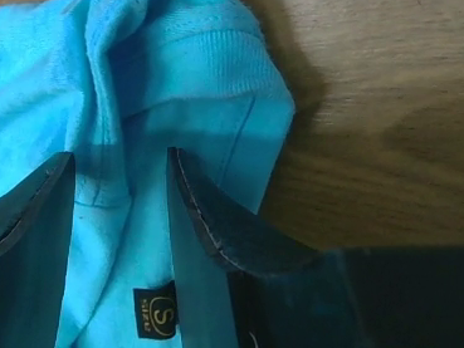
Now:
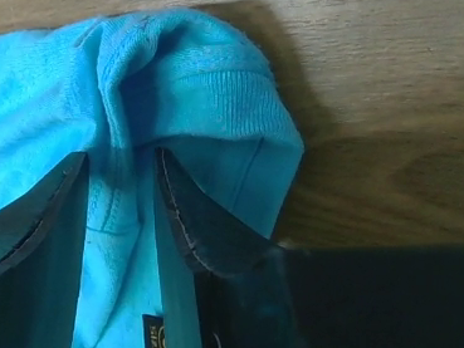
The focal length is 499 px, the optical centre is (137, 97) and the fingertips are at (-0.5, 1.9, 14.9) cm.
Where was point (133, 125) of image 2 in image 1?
[122, 93]
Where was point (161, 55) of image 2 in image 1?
[151, 19]
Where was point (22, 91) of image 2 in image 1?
[11, 65]
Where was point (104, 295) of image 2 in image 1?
[97, 271]
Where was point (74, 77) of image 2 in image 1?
[62, 44]
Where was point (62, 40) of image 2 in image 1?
[51, 11]
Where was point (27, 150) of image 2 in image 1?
[16, 125]
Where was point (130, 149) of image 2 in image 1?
[121, 117]
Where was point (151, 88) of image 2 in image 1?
[141, 56]
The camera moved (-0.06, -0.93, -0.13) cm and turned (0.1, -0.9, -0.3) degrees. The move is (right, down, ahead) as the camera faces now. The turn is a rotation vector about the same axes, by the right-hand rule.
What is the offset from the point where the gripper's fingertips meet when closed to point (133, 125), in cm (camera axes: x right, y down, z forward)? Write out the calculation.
In image 1: (122, 93)
Lens distortion: small
Without the rotation = (122, 93) rotated by (-0.1, 0.9, 0.3) degrees = (130, 94)
Disparity in y = 94 - 125 = -31 px
Pixels from centre = 94 - 97 = -3 px
Depth = (focal length * move down - pixels from centre * move ahead) / disparity = (499 * (-0.93) - (-3) * (-0.13)) / (-31) = (-464.07 - 0.39) / (-31) = -464.46 / (-31) = 15.0 cm
Right of the camera = (x - centre x) * depth / focal length = (133 - 137) * 15.0 / 499 = -0.1 cm
Down from the camera = (y - centre y) * depth / focal length = (125 - 97) * 15.0 / 499 = 0.8 cm
Offset = (right, down, depth) - fingertips = (-0.1, 0.8, 15.0) - (-0.5, 1.9, 14.9) = (0.4, -1.1, 0.1) cm
Between the fingers? maybe
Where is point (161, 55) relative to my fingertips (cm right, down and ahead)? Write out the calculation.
In image 1: (151, 19)
Lens distortion: small
Without the rotation = (151, 19) rotated by (-0.1, 0.9, 0.3) degrees = (159, 20)
Disparity in y = 20 - 55 = -35 px
Pixels from centre = 20 - 97 = -77 px
Depth = (focal length * move down - pixels from centre * move ahead) / disparity = (499 * (-0.93) - (-77) * (-0.13)) / (-35) = (-464.07 - 10.01) / (-35) = -474.08 / (-35) = 13.5 cm
Right of the camera = (x - centre x) * depth / focal length = (161 - 137) * 13.5 / 499 = 0.6 cm
Down from the camera = (y - centre y) * depth / focal length = (55 - 97) * 13.5 / 499 = -1.1 cm
Offset = (right, down, depth) - fingertips = (0.6, -1.1, 13.5) - (-0.5, 1.9, 14.9) = (1.1, -3.0, -1.4) cm
Between the fingers? no
